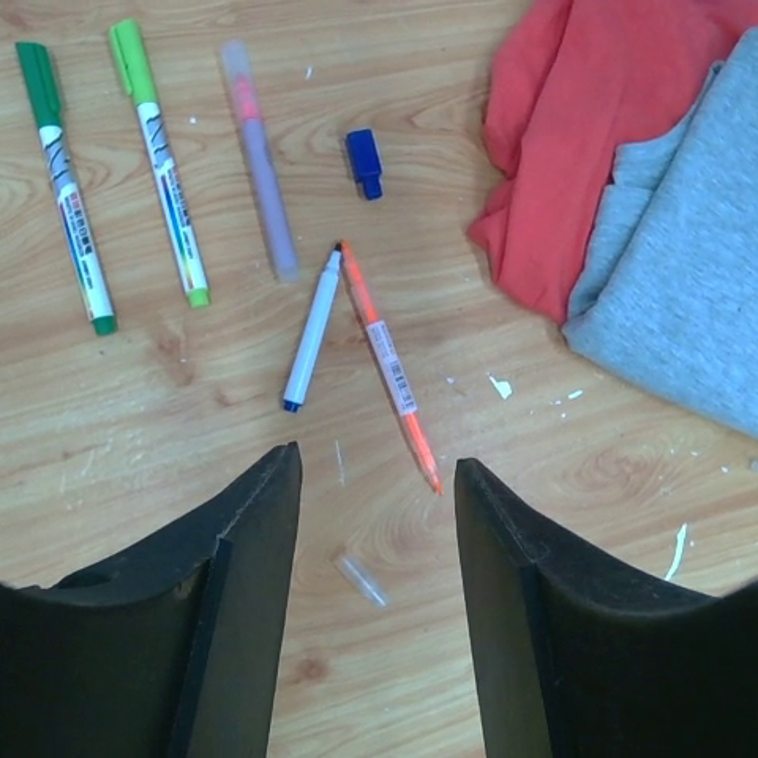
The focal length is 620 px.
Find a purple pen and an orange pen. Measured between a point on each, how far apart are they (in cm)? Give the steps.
Purple pen: pixel (232, 54), depth ~ 29.9 cm
Orange pen: pixel (397, 382), depth ~ 30.9 cm
Difference in the image plane ~ 18.0 cm
Depth difference = 30.9 - 29.9 = 1.0 cm
Straight-line distance = sqrt(difference in the image plane**2 + depth difference**2) = sqrt(18.0**2 + 1.0**2) = 18.0 cm
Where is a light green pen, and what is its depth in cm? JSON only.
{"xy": [123, 35], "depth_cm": 29.0}
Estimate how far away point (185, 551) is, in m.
0.09
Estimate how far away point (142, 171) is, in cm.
29.9
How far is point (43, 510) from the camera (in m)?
0.29
